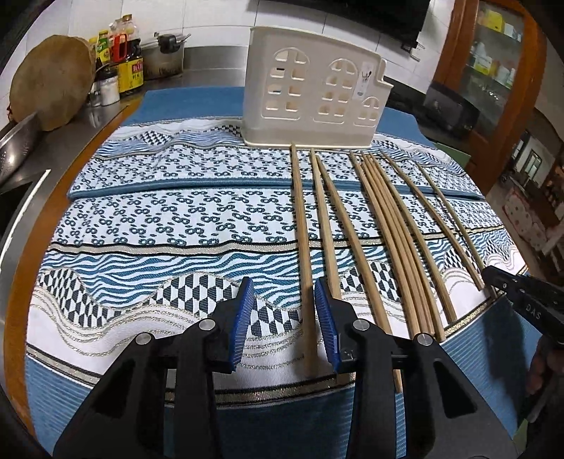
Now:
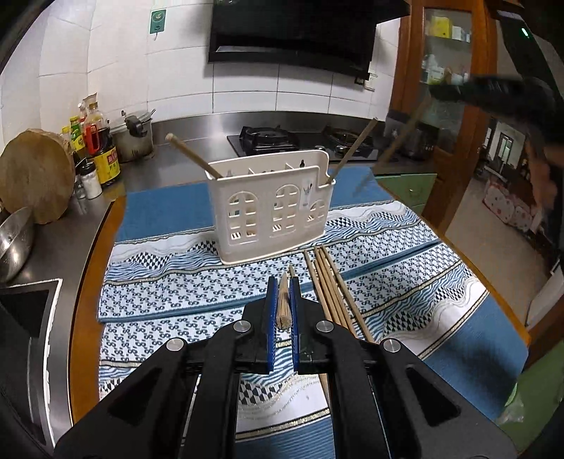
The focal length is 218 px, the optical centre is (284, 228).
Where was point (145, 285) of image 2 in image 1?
[139, 157]
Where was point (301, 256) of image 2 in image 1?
[346, 157]
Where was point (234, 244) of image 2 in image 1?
[267, 117]
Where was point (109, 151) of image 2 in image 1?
[135, 61]
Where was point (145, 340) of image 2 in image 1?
[113, 217]
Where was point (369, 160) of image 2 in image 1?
hidden
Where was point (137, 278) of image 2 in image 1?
[132, 152]
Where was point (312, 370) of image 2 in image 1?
on the gripper
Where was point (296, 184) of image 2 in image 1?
[356, 63]
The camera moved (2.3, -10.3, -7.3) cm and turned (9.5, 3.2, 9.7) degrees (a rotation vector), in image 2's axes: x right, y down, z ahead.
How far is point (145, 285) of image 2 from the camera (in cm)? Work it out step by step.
In image 1: (139, 157)
Lens distortion: too large to triangulate
Depth by eye ≈ 27.1 cm
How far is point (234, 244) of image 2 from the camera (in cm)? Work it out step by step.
In image 1: (267, 117)
Lens distortion: too large to triangulate
Depth by eye ≈ 30.7 cm
